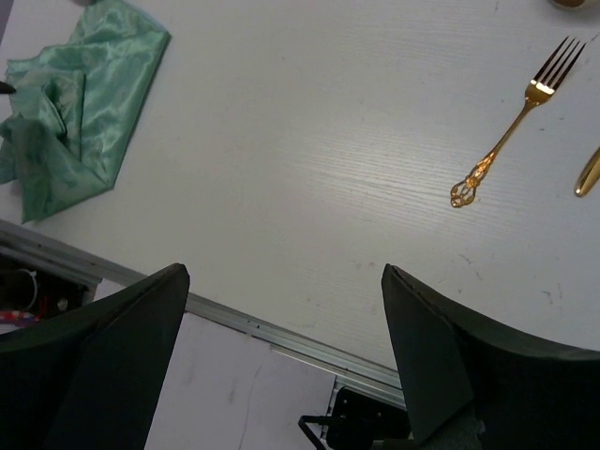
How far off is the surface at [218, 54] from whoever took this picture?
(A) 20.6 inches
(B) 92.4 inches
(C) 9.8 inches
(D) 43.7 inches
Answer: (A) 20.6 inches
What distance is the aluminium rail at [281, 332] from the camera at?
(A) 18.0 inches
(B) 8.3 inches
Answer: (A) 18.0 inches
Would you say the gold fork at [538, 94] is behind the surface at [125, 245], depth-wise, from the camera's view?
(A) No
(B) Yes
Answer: (A) No
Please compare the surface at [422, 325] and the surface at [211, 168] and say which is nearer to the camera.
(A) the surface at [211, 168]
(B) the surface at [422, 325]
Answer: (B) the surface at [422, 325]
